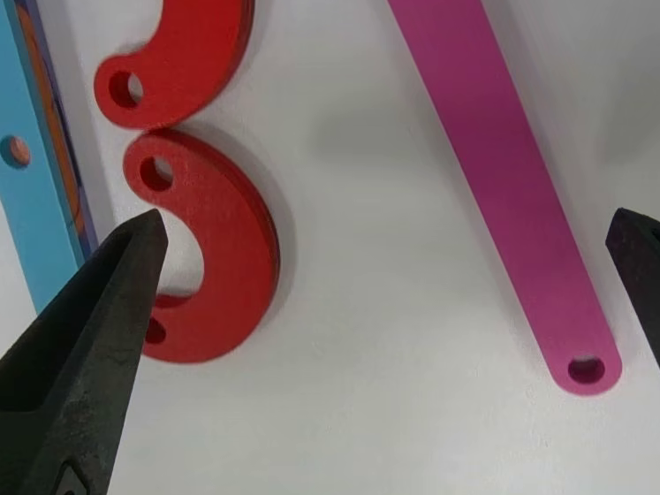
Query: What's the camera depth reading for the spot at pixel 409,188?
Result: 14.6 centimeters
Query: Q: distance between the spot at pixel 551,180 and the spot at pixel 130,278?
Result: 9.8 centimeters
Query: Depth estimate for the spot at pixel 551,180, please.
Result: 13.6 centimeters
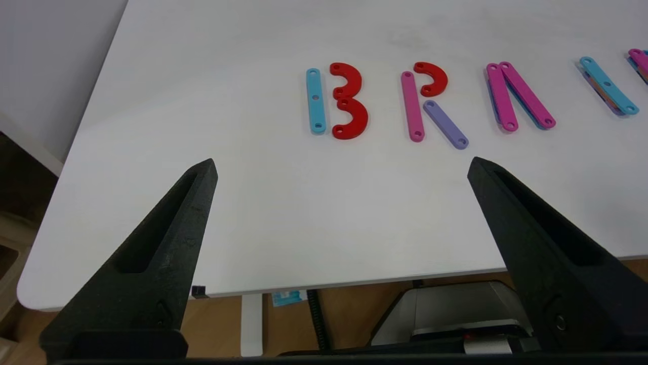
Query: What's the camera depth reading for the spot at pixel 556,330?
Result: 8.0 centimeters
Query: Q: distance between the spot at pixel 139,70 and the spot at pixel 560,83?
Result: 62.2 centimeters
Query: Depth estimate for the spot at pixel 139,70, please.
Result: 49.2 centimeters
